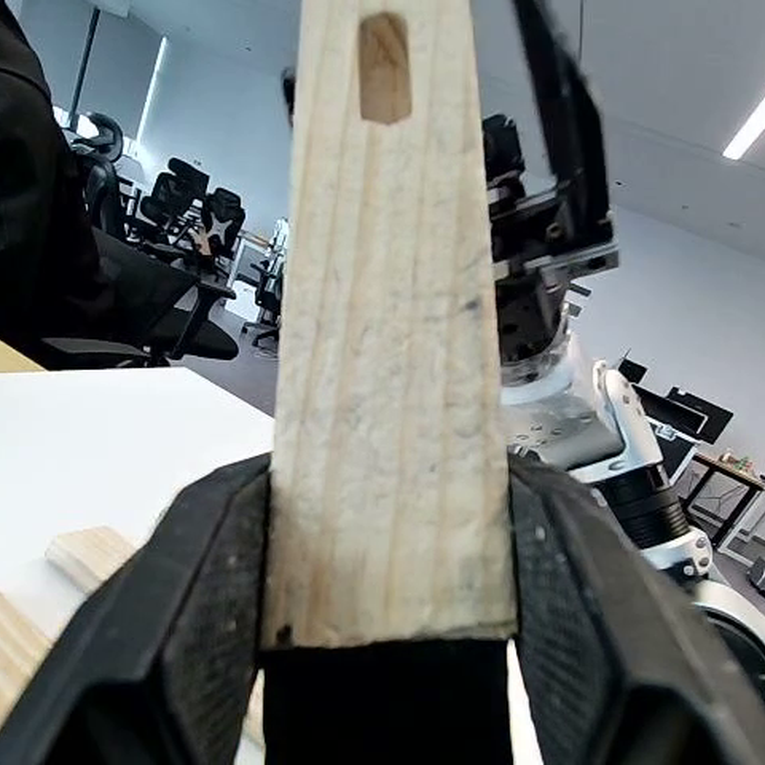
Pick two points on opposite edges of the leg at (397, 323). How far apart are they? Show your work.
Actual size ≈ 3.9 cm
Edges: (282, 323), (496, 323)
Size in the image = 496 − 282 = 214 px
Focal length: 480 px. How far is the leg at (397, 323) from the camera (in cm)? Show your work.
Distance from the camera = focal length × actual size / size in the image = 480 × 3.9 / 214 = 8.7 cm
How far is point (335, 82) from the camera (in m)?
0.099
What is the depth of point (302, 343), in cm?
8.7
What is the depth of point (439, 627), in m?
0.075
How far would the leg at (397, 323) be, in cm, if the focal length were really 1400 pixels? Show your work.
Distance from the camera = focal length × actual size / size in the image = 1400 × 3.9 / 214 = 25.5 cm
